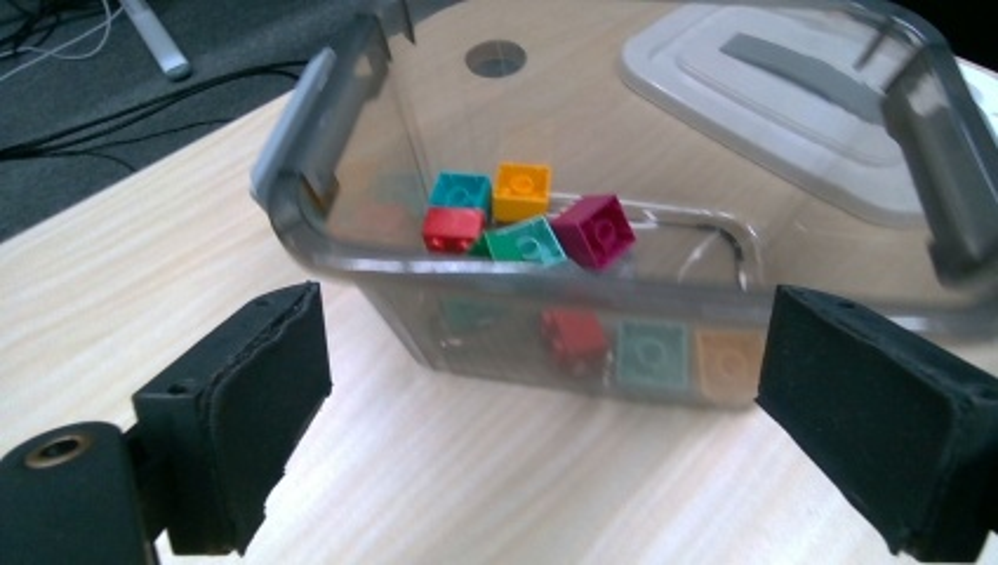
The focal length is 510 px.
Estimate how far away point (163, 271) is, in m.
0.314
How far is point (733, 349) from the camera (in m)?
0.190
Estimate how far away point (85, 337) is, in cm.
29.1
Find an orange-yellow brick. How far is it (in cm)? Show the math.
Location: (521, 194)
Edge pixels: (493, 193), (549, 193)
Apparent span = 549 - 493 = 56 px
True span ≈ 3.3 cm
Depth = focal length * true span / apparent span = 510 * 3.3 / 56 = 30.1 cm
